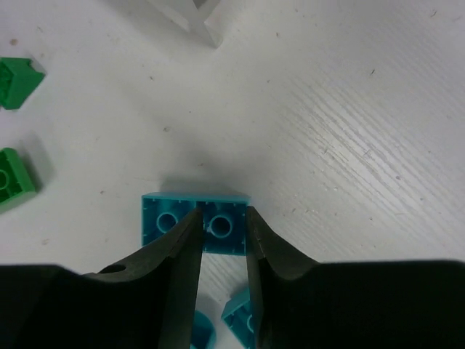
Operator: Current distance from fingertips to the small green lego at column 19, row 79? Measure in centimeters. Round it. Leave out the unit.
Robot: 16
